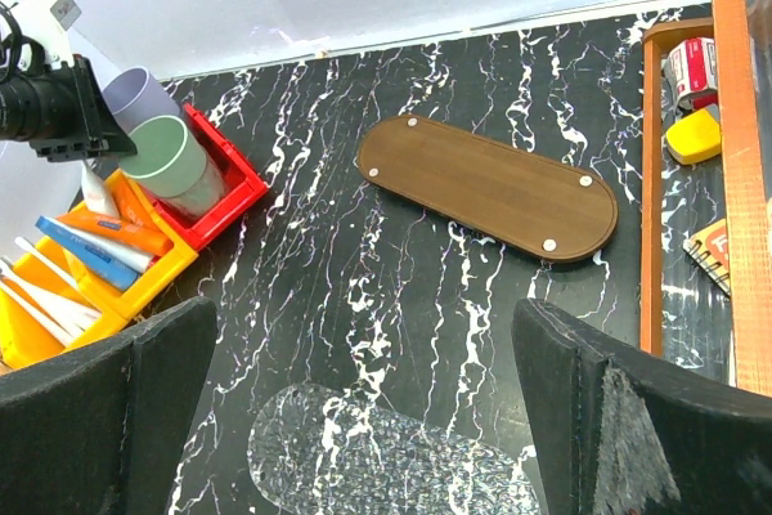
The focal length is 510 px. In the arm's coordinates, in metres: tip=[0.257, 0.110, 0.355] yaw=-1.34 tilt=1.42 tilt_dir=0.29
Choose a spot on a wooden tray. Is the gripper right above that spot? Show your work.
Wooden tray: at (488, 186)
Spot straight below the gripper: (529, 454)
Error right in the image ≈ 0.001 m
Error up in the image ≈ 0.257 m
Image right, in the arm's axes = (cos(yaw), sin(yaw)) = (cos(-1.34), sin(-1.34)) = (0.229, -0.973)
Image up, in the arm's axes = (-sin(yaw), cos(yaw)) = (0.973, 0.229)
Move = error right × image right + error up × image up = 0.001 × (0.229, -0.973) + 0.257 × (0.973, 0.229) = (0.250, 0.058) m
Target = tip + move = (0.257, 0.110) + (0.250, 0.058) = (0.507, 0.168) m
Distance to move = √(0.250² + 0.058²) = 0.257 m
Lined up (within 0.02 m)? 0.257 ≥ 0.02, so no
